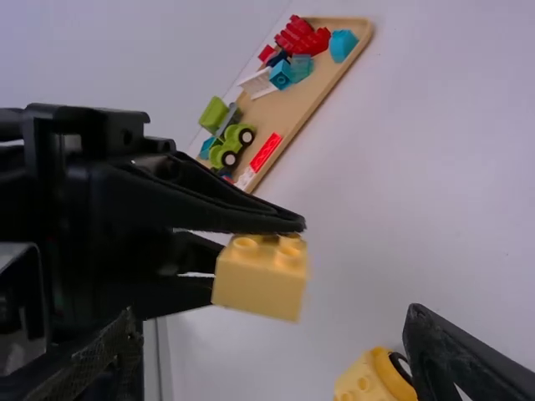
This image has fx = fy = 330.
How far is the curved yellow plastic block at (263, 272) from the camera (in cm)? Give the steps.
Real span ≈ 3.2 cm
Opposite edges: (216, 265), (306, 280)
Span in the image = √((306 - 216)² + (280 - 265)²) = 91 px
Distance from the camera = focal length × real span / span in the image = 330 × 3.2 / 91 = 11.6 cm
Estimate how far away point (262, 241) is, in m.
0.134
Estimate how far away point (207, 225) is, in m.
0.126
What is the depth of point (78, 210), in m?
0.119
